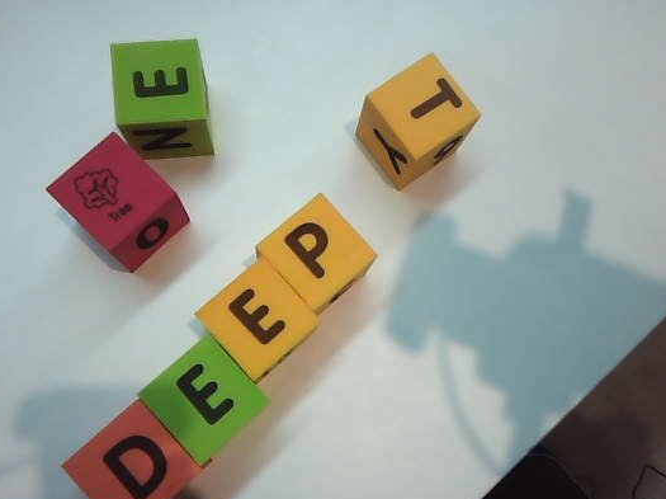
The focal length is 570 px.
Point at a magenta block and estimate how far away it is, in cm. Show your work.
Location: (118, 202)
Opposite edges: (80, 159), (162, 245)
Size in the image = sqrt((162 - 80)^2 + (245 - 159)^2) = 119 px
True size: about 6.8 cm
Distance from the camera = focal length * true size / size in the image = 570 * 6.8 / 119 = 32.6 cm
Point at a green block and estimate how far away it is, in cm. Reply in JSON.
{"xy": [161, 97], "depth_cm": 33.5}
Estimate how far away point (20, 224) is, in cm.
36.6
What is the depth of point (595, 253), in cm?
39.2
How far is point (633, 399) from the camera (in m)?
1.195
